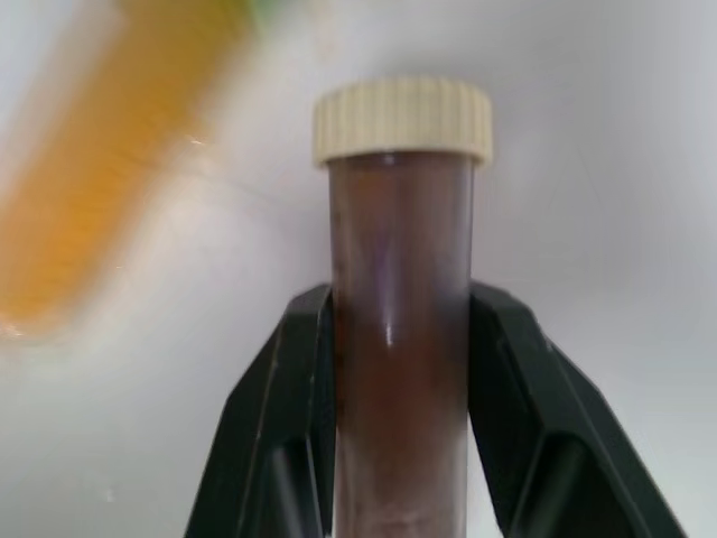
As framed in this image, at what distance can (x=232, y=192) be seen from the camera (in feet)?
0.38

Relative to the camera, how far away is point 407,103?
2.81 inches

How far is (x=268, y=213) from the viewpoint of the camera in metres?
0.12

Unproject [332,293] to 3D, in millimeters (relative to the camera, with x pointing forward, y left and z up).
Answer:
(86, 4, -5)

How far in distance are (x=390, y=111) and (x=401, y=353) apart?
0.132ft

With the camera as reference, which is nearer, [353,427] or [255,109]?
[353,427]

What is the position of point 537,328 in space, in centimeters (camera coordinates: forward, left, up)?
(7.0, -2.9, -1.0)

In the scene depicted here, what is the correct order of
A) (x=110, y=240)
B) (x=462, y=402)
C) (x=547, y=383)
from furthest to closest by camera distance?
(x=110, y=240)
(x=462, y=402)
(x=547, y=383)

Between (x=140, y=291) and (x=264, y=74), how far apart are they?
0.213 ft

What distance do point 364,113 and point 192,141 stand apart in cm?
6.0

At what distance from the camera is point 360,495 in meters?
0.08

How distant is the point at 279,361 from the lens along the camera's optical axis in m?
0.07

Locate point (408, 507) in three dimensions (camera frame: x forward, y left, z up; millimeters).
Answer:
(80, -10, -43)

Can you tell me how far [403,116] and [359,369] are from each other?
0.04 meters

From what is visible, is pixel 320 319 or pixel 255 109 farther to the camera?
pixel 255 109

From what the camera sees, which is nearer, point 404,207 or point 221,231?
point 404,207

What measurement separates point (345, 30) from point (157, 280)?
8.1 cm

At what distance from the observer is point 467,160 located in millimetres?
78

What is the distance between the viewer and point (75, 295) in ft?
0.37

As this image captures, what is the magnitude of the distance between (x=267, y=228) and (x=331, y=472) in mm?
65

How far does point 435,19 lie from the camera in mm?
116

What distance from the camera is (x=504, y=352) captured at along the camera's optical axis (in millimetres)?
69

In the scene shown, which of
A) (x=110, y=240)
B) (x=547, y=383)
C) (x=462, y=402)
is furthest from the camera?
(x=110, y=240)
